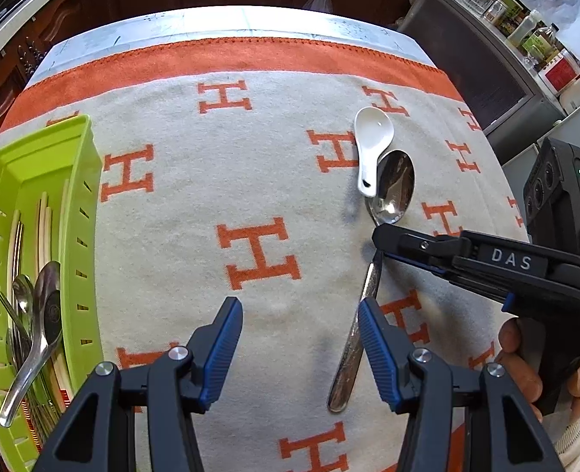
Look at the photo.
Prompt: Can you tell how far the lime-green plastic cutlery tray @ (80, 221) is from the camera? [centimetres]
Response: 13.1 centimeters

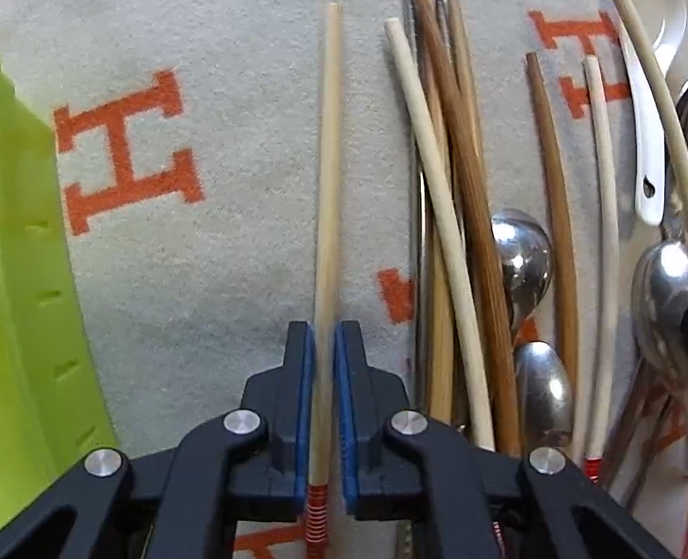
Prompt: Can you tell how far the lone chopstick @ (329, 184) is from the camera? [centimetres]
Response: 13.1 centimeters

